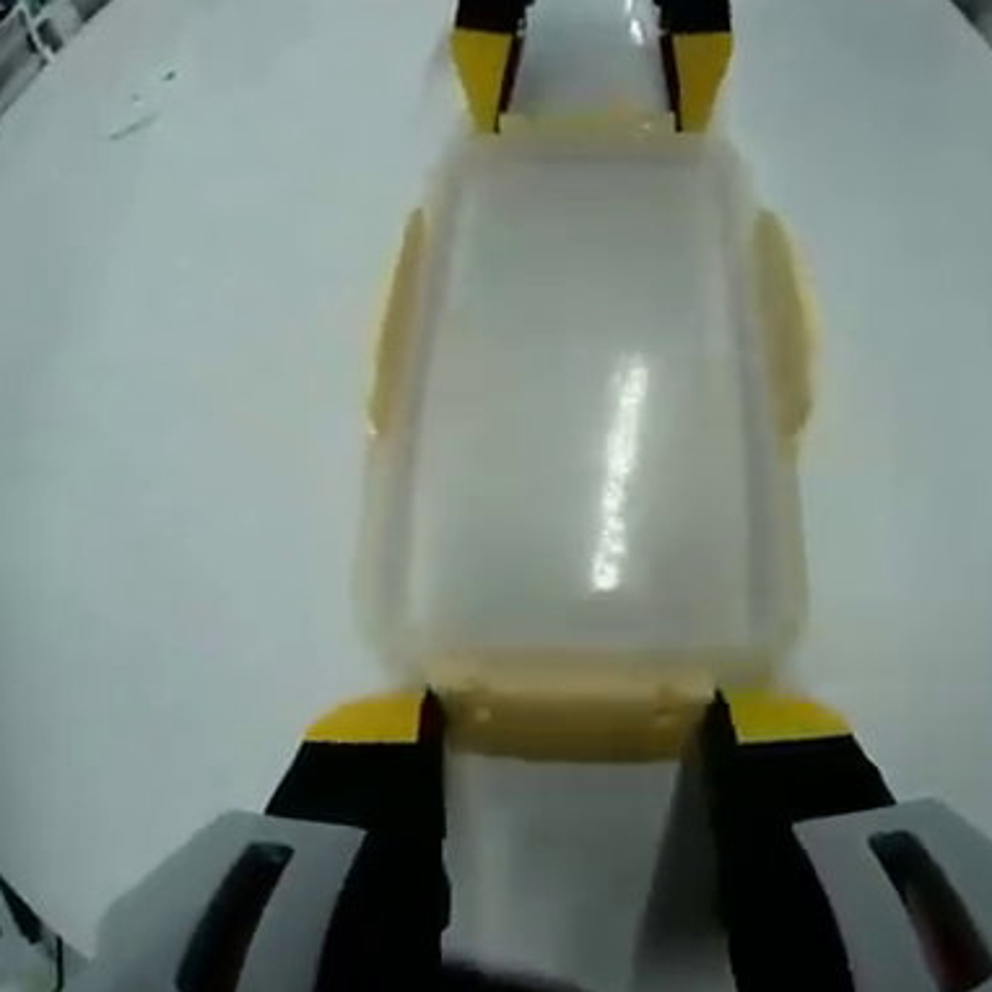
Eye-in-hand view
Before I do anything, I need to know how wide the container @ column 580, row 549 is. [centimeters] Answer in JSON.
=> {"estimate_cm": 11.9}
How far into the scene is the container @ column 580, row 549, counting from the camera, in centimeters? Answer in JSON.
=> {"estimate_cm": 13.7}
